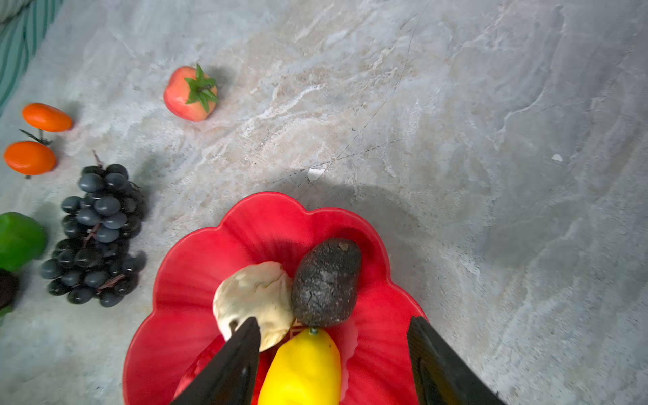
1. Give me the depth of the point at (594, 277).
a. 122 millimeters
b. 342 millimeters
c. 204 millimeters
c. 204 millimeters
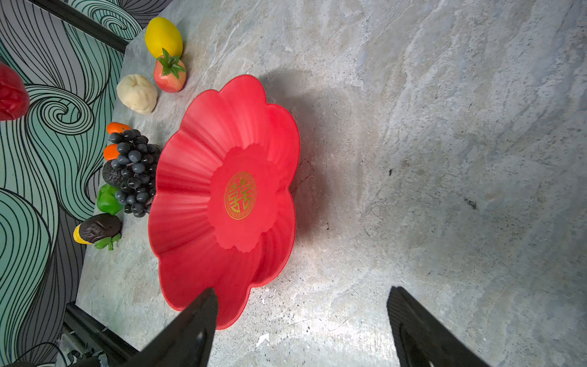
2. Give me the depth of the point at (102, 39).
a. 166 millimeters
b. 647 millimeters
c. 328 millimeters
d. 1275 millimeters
b. 647 millimeters
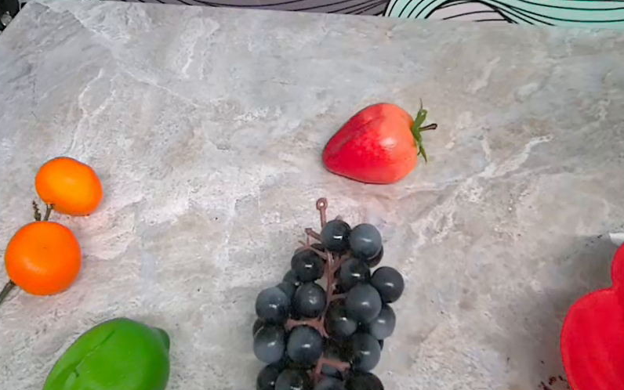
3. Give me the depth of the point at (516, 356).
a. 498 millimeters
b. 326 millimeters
b. 326 millimeters
